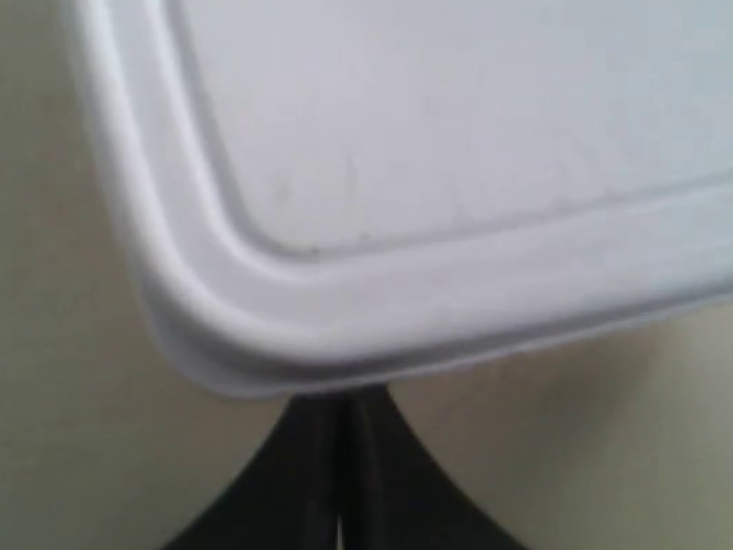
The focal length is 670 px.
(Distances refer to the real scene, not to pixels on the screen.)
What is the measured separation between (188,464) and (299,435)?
59mm

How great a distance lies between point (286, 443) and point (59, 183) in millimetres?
92

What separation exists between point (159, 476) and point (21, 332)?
1.65 inches

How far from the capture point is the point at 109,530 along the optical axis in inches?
5.39

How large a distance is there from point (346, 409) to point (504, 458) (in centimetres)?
6.3

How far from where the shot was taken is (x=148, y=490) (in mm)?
139

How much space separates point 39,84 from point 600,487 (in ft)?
0.507

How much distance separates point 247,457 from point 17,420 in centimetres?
4.7

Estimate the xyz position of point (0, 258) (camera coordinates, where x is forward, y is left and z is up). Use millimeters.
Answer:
(143, 79, 4)

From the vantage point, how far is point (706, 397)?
160mm

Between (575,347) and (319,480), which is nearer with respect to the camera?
(319,480)

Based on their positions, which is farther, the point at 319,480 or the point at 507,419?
the point at 507,419

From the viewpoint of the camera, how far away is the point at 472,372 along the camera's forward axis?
0.503 ft

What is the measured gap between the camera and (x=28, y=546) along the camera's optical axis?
0.441ft

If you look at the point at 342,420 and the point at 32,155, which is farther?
the point at 32,155

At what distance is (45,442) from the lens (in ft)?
0.453

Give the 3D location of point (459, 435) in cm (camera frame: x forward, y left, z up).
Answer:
(15.0, -2.0, -3.5)

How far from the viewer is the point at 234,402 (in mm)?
145

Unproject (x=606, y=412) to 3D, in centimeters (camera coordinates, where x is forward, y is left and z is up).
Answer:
(15.6, -5.3, -3.0)

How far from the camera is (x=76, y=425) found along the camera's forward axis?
0.458 ft

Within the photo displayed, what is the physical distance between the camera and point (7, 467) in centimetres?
13.6
